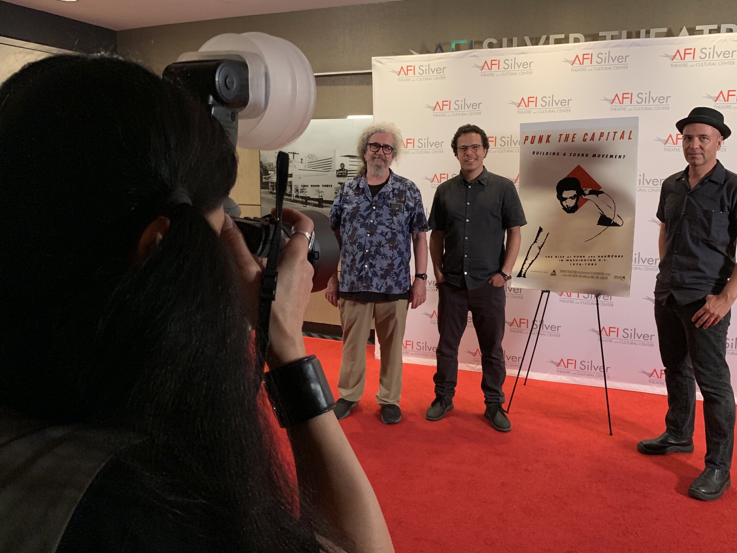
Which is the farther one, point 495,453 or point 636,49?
point 636,49

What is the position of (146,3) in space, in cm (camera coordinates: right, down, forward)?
(-186, -229, 507)

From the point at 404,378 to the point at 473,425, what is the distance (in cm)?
94

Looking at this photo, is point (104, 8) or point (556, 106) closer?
point (556, 106)

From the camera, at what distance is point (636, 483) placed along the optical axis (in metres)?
2.79

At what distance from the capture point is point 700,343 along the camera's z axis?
2676mm

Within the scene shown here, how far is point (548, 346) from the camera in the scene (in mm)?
4308

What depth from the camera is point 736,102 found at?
12.1 ft

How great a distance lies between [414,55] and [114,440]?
172 inches

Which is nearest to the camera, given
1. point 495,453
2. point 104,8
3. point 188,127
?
point 188,127

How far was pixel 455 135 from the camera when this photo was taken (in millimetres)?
3860

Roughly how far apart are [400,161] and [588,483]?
262 cm

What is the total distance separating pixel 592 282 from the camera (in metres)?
3.36

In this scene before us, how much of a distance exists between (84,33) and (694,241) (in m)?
5.59

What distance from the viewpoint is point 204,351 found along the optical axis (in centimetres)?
49

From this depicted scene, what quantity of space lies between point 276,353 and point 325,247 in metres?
0.21

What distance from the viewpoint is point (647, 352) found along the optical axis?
406cm

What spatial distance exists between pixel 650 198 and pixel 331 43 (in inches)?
112

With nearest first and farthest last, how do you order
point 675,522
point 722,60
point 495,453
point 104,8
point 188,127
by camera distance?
point 188,127 → point 675,522 → point 495,453 → point 722,60 → point 104,8

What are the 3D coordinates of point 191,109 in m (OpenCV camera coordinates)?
(-0.16, -0.15, 0.55)

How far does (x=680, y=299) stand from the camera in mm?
2728

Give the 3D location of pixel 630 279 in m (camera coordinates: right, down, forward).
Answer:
(1.41, 0.02, 3.28)

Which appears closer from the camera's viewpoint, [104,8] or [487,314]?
[487,314]
